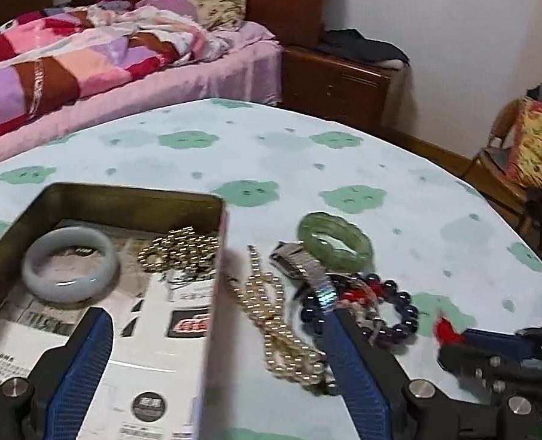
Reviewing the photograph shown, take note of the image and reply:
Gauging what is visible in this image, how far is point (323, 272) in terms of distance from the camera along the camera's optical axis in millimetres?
249

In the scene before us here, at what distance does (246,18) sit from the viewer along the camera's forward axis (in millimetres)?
1688

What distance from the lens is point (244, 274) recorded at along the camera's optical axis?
0.268 m

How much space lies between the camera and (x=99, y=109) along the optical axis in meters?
0.903

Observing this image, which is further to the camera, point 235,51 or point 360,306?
point 235,51

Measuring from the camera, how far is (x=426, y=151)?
73.10 inches

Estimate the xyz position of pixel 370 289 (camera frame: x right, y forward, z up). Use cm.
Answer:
(7.1, 25.4, -4.9)

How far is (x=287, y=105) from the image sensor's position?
172.1cm

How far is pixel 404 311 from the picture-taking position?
0.245 meters

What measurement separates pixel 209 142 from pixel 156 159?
0.068 m

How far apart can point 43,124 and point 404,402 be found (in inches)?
37.86

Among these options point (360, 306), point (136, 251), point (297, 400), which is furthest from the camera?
point (136, 251)

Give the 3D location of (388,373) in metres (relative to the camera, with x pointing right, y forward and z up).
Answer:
(0.031, 0.085, -0.038)

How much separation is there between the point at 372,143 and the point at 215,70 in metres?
1.000

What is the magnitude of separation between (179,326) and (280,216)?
0.478 ft

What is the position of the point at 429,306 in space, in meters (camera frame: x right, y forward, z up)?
(0.122, 0.257, -0.064)

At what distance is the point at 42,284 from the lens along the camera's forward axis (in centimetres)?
20.6

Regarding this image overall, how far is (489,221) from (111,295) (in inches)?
14.27

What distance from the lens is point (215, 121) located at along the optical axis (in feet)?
1.500

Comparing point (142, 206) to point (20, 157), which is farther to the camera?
point (20, 157)

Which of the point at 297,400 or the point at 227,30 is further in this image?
the point at 227,30

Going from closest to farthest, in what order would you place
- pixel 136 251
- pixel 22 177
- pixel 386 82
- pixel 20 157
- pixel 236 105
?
pixel 136 251, pixel 22 177, pixel 20 157, pixel 236 105, pixel 386 82

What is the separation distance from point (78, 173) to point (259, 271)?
0.220 metres
